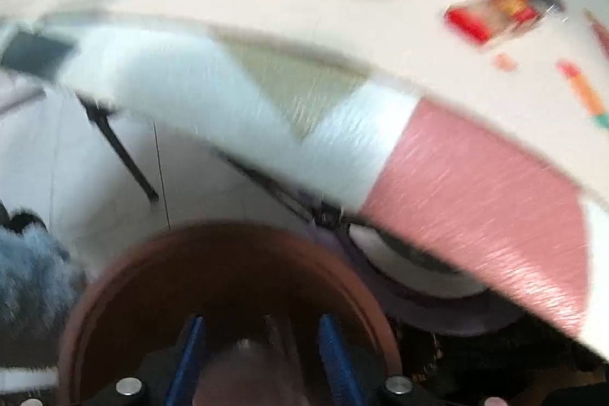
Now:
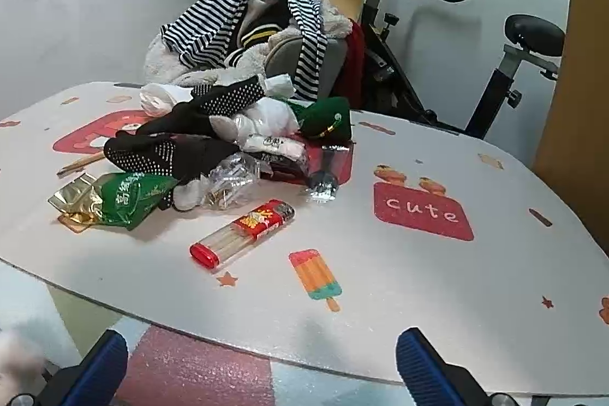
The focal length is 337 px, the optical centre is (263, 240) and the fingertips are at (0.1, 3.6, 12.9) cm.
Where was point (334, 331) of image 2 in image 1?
out of view
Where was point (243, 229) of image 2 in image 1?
[501, 10]
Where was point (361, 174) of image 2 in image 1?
[574, 10]
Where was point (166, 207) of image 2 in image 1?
out of view
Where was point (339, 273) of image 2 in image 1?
[608, 104]
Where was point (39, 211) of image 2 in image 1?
out of view
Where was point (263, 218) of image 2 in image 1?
[518, 6]
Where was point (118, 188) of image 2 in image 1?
out of view
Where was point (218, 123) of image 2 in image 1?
out of view
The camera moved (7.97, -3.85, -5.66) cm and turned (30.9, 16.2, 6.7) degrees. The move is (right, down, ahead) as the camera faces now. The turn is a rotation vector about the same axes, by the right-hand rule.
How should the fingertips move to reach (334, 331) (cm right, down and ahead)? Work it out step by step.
In image 1: out of view, so can't triangulate
Depth ≈ 17.2 cm
Right of the camera ≈ 3.8 cm
Down from the camera ≈ 4.9 cm
Offset = (right, down, depth) − fingertips = (3.8, 4.9, 17.2) − (0.1, 3.6, 12.9) = (3.7, 1.3, 4.3) cm
Would the fingertips close on that exact spot? no
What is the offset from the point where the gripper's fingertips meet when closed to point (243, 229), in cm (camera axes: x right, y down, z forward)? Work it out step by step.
In image 1: (501, 10)
Lens distortion: too large to triangulate
Depth ≈ 22.7 cm
Right of the camera = (x − centre x) × depth ÷ focal length = (243 − 263) × 22.7 ÷ 337 = -1.3 cm
Down from the camera = (y − centre y) × depth ÷ focal length = (229 − 240) × 22.7 ÷ 337 = -0.7 cm
Offset = (right, down, depth) − fingertips = (-1.3, -0.7, 22.7) − (0.1, 3.6, 12.9) = (-1.4, -4.3, 9.8) cm
Would the fingertips close on that exact spot? no
